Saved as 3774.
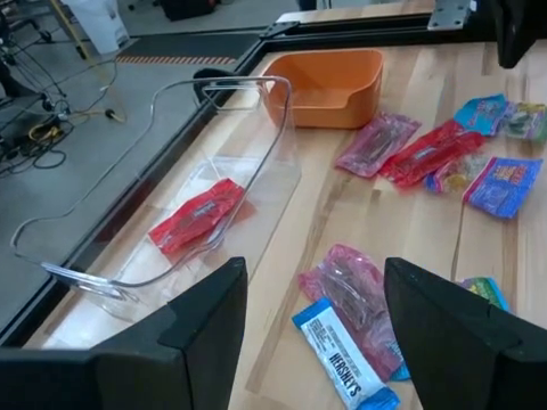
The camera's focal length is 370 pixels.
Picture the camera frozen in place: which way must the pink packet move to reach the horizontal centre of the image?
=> left
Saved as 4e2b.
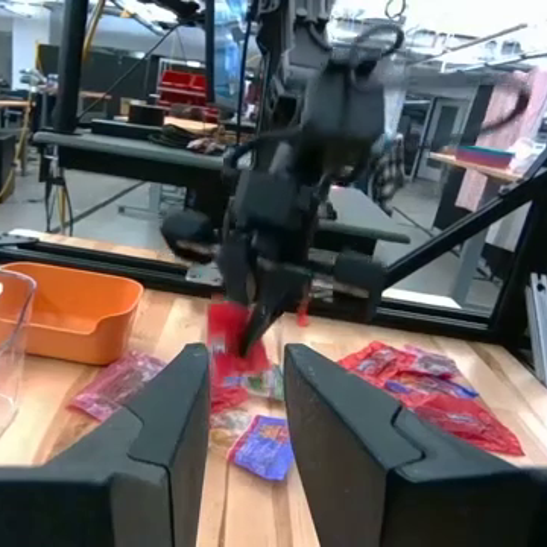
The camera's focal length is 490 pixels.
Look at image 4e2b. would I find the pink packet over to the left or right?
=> left
